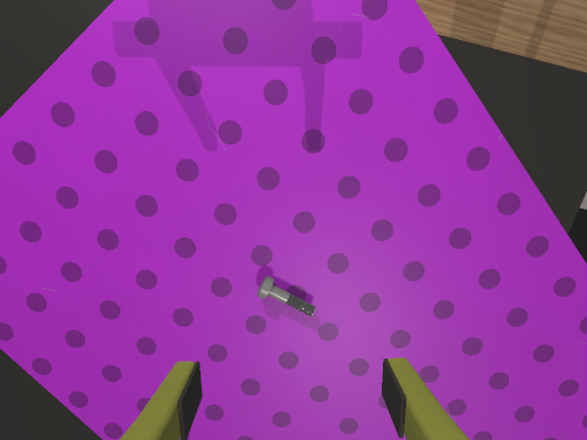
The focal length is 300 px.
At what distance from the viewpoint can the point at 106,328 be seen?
0.222 meters

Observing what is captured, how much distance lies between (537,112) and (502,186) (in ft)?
0.160

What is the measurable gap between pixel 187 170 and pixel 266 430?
211mm

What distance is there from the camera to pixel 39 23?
181 mm

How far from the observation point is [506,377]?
22.6cm

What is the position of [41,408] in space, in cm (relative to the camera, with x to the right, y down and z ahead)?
(-20.1, 15.1, 23.8)

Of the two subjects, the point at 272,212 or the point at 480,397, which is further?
the point at 480,397

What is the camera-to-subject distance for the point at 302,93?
18.6 cm

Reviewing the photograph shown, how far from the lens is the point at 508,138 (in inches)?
7.52

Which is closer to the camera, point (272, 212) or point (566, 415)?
point (272, 212)

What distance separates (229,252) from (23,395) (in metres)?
0.208

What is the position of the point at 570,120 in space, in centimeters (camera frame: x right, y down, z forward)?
(17.5, -6.3, 18.8)

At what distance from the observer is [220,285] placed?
21.3 cm

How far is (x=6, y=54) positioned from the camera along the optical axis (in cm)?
18.4

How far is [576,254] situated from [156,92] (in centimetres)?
30.0

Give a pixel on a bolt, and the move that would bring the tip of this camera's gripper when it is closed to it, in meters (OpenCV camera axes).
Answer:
[283,297], offset (-0.006, 0.005, 0.112)

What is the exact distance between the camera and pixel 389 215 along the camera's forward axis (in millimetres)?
201

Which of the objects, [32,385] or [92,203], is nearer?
[92,203]
